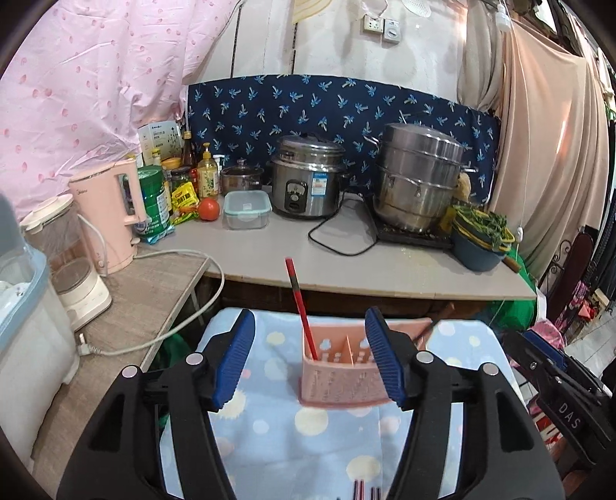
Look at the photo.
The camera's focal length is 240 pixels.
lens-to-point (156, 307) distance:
37.4 centimetres.
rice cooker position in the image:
(308, 180)
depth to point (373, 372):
25.9 centimetres.
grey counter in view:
True.
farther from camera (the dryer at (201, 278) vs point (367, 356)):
Not found.
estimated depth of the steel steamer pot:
60.2 centimetres.
